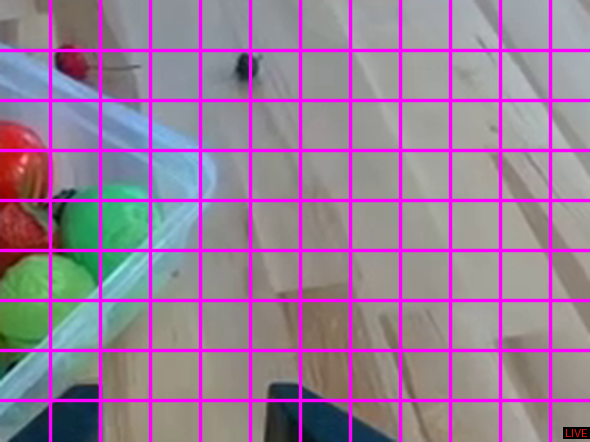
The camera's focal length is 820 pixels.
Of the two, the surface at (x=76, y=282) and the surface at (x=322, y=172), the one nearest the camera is the surface at (x=76, y=282).
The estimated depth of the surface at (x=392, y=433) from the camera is 369 mm.
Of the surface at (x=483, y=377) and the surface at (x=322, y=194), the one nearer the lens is the surface at (x=483, y=377).
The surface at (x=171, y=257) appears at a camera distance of 376 mm.
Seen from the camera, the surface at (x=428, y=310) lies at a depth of 414 mm.
